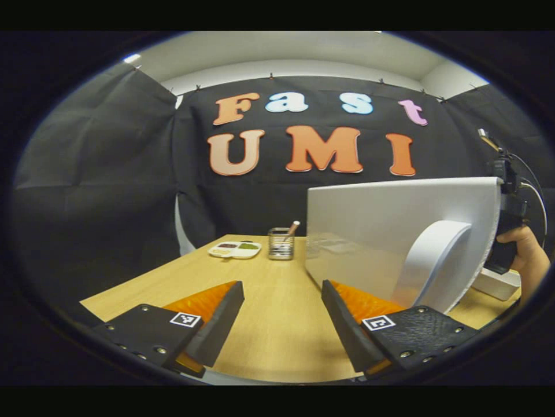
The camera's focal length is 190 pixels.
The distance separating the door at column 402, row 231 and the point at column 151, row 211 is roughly one hundred centimetres.
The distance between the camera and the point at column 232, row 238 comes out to seventy-nine centimetres.
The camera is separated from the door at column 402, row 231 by thirteen centimetres.
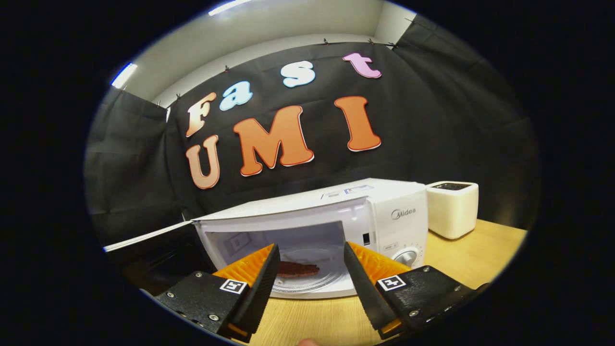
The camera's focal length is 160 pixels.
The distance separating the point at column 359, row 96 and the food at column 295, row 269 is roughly seventy-eight centimetres.
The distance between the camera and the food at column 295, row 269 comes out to thirty centimetres.
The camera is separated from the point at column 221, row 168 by sixty-seven centimetres.
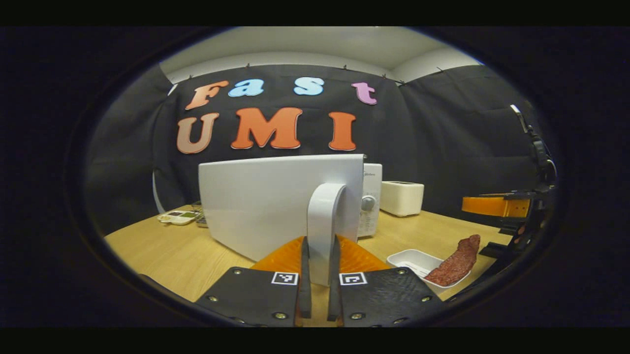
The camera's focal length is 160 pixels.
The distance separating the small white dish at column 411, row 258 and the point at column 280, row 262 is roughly twenty-seven centimetres.
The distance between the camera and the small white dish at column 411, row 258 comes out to twenty-three centimetres.
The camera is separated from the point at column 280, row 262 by nine centimetres.
